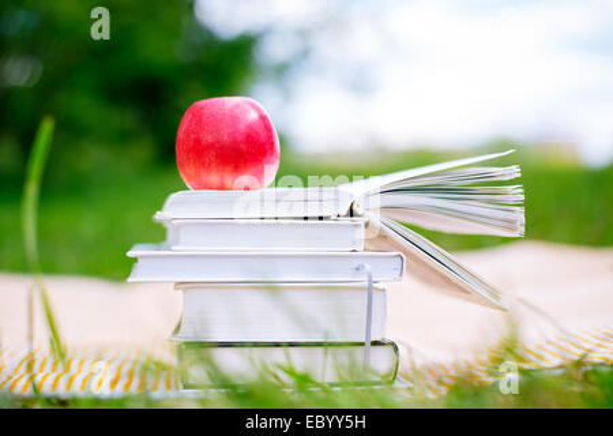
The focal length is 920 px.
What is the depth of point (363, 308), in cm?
66.7
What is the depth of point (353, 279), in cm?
65.3
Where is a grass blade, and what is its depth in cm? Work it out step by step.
Location: (30, 222)
Edge pixels: (41, 121), (60, 359)
Size in the image = √((60 - 41)² + (359 - 121)²) = 239 px
Actual size ≈ 14.6 cm
Depth = focal length · actual size / size in the image = 920 · 14.6 / 239 = 56.2 cm
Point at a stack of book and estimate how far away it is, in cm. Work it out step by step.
Location: (316, 269)
Edge pixels: (128, 279), (521, 209)
Size in the image = √((521 - 128)² + (279 - 209)²) = 399 px
Actual size ≈ 28.9 cm
Depth = focal length · actual size / size in the image = 920 · 28.9 / 399 = 66.6 cm
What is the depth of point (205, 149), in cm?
72.9
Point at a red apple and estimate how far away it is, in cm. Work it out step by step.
Location: (226, 145)
Edge pixels: (177, 139), (278, 151)
Size in the image = √((278 - 177)² + (151 - 139)²) = 102 px
Actual size ≈ 8.1 cm
Depth = focal length · actual size / size in the image = 920 · 8.1 / 102 = 73.1 cm
